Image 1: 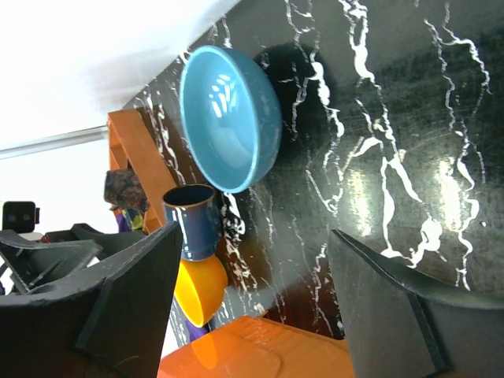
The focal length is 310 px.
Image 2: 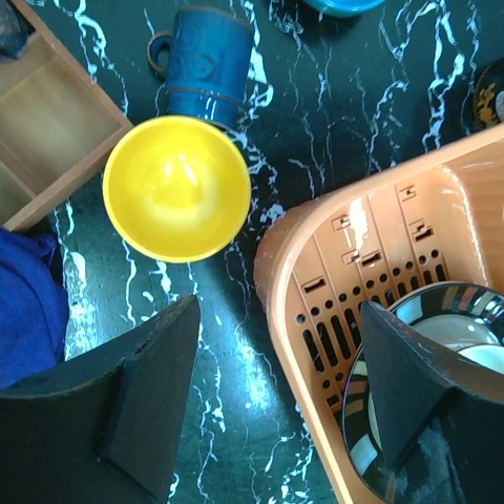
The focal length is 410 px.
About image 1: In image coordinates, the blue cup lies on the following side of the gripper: left.
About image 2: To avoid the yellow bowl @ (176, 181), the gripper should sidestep right.
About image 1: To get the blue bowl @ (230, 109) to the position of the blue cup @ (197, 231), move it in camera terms 4.5 cm to the left, 12.0 cm down and 7.8 cm forward.
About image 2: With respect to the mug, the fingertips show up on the right side of the frame.
